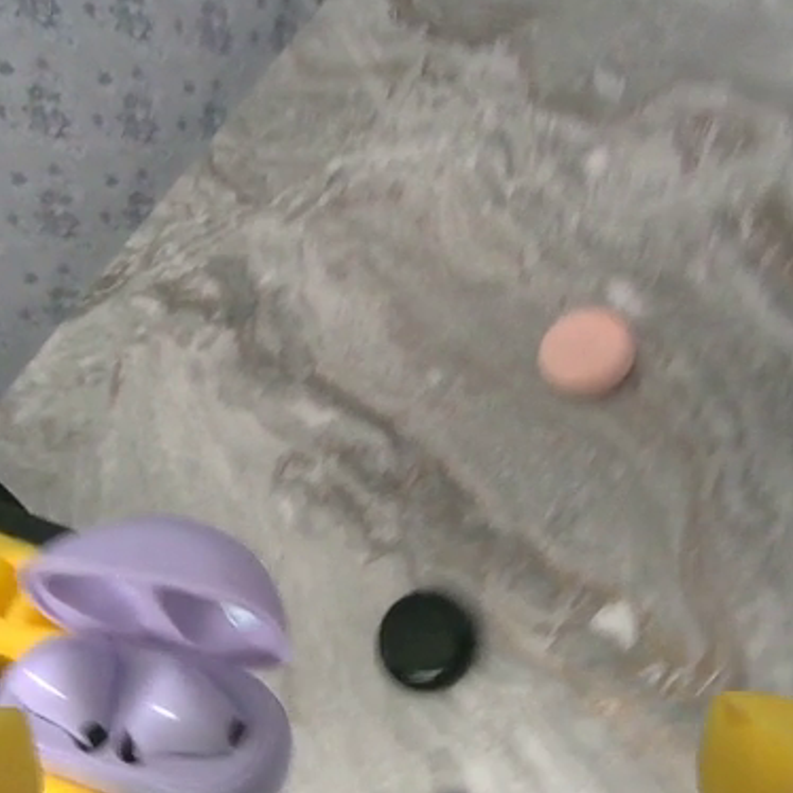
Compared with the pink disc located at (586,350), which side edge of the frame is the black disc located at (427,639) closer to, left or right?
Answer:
left
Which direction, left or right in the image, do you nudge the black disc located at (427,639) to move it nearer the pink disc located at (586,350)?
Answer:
right
